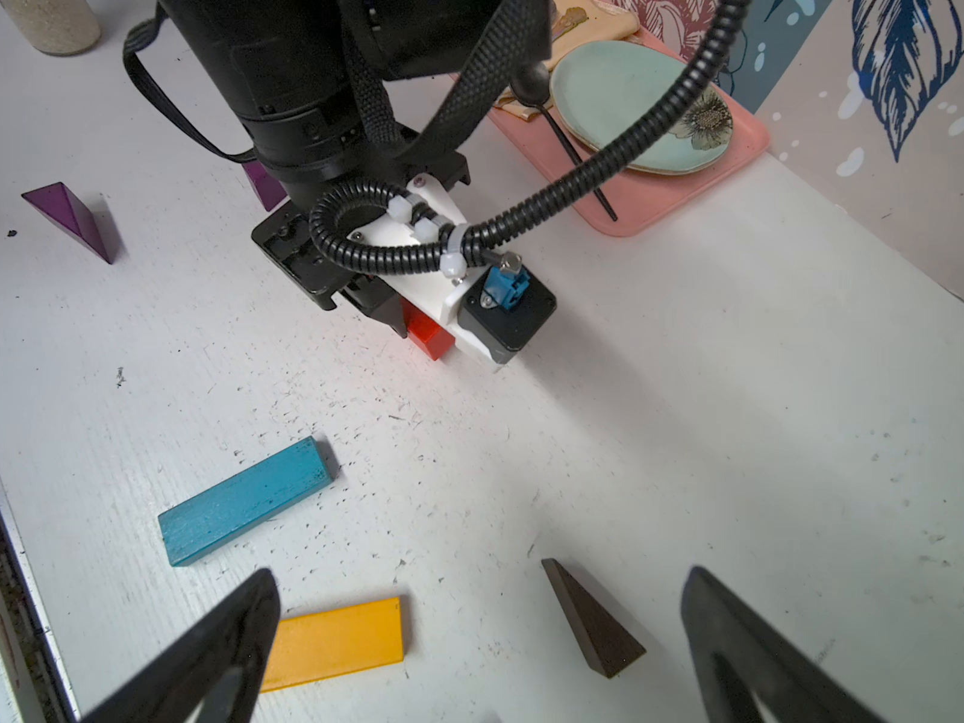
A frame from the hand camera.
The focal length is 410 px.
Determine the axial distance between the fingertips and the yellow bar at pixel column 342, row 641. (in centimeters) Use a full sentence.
The approach-axis offset between the TCP and the yellow bar at pixel column 342, row 641 is 7 centimeters.
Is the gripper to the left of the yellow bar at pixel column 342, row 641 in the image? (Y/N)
N
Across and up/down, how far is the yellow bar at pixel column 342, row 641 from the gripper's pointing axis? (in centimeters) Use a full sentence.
Aligning the claw with the yellow bar at pixel column 342, row 641 in the gripper's frame takes 8 centimeters to the left and 13 centimeters down.
